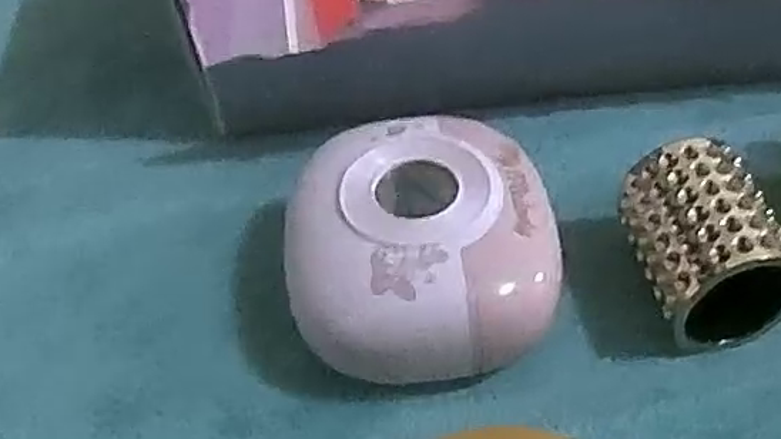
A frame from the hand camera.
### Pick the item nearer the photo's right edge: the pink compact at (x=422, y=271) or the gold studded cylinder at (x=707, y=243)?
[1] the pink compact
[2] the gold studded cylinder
2

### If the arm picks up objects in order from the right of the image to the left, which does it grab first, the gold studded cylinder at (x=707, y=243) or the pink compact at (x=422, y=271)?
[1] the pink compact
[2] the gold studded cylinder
2

